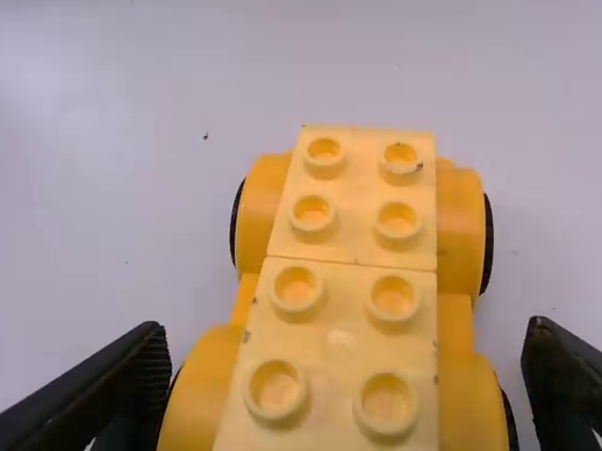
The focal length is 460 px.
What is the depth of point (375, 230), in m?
0.077
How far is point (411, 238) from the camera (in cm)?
7.5
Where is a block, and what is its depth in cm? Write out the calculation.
Location: (335, 372)
Edges: (239, 353), (436, 353)
Size in the image = 436 - 239 = 197 px
Physical size ~ 2.8 cm
Distance from the camera = focal length * physical size / size in the image = 460 * 2.8 / 197 = 6.5 cm
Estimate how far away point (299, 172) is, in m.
0.087
